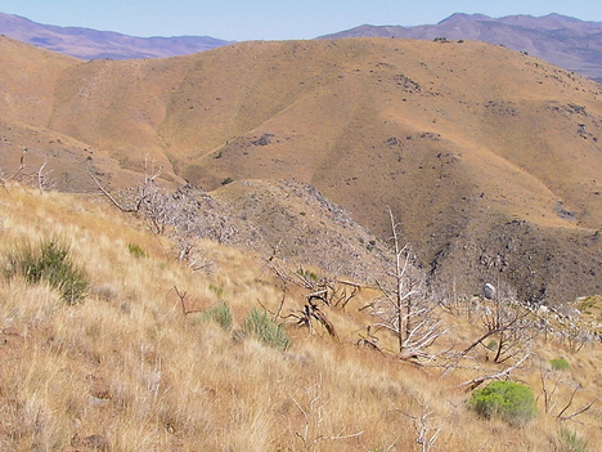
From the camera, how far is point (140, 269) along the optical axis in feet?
31.8

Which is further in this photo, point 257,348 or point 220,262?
point 220,262

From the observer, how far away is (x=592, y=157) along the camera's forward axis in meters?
71.2

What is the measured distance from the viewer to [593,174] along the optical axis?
67.4m

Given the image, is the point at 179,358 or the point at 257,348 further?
the point at 257,348

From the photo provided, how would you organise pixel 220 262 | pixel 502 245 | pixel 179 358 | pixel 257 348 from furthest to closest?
pixel 502 245 → pixel 220 262 → pixel 257 348 → pixel 179 358

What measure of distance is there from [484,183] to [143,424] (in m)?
61.8

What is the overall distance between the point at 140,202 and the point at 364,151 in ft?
189

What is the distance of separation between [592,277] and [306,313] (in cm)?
4529

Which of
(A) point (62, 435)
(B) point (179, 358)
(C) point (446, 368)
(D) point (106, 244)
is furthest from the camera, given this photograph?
(D) point (106, 244)

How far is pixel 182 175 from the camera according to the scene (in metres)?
76.1

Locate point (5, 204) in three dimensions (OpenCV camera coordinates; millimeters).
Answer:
(-5082, -371, 11161)

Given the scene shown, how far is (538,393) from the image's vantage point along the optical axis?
1055 cm

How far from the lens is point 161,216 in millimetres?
16671

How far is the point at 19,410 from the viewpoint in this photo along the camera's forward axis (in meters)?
3.56

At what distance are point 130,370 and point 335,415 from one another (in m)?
1.59

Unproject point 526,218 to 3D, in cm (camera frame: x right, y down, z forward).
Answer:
(2166, -75, 5550)

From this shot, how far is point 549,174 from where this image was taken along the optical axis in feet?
225

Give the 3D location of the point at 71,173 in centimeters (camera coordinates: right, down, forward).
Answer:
(-1987, -458, 5554)

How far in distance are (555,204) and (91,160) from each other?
47.0 m

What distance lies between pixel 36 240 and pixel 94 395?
447 cm

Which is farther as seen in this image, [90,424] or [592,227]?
[592,227]

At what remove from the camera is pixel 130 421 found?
148 inches
